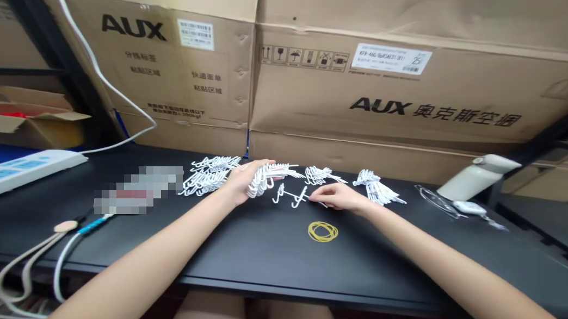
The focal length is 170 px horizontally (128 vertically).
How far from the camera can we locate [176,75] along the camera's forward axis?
1.325 ft

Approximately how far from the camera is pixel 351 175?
20.78 inches

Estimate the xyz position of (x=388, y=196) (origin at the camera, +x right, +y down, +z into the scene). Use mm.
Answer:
(238, 112, 385)

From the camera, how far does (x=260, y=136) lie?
49.4 cm

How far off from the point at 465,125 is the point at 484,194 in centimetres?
32.4

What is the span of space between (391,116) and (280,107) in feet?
0.879

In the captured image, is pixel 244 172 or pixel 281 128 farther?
pixel 281 128

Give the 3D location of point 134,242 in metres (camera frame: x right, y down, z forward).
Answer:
(-0.190, 0.140, 0.204)

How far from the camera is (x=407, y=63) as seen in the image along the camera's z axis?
36.2 cm

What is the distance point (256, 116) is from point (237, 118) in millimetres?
52

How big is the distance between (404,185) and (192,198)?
1.933 feet

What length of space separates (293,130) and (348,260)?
0.392 m

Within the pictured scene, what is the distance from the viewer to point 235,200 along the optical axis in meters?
0.278

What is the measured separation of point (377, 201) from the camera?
39.4cm

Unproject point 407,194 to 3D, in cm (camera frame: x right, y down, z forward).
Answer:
(36.6, 13.9, 50.1)

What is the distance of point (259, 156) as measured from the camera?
0.544 meters

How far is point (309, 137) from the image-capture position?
0.485m

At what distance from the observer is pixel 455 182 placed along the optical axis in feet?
1.577

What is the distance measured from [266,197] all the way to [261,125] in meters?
0.254
